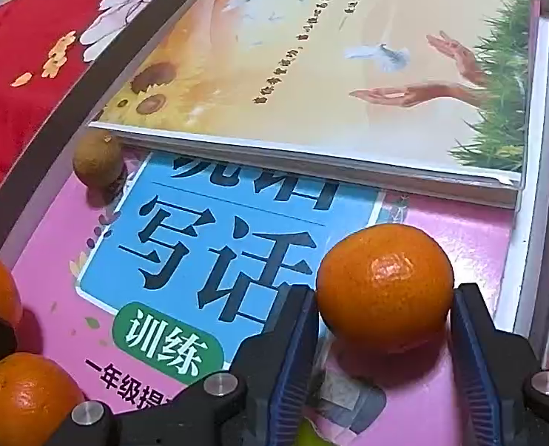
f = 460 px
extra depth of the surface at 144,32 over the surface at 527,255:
11.6cm
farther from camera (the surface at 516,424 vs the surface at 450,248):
the surface at 450,248
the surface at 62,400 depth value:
13.1cm
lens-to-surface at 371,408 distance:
12.3cm
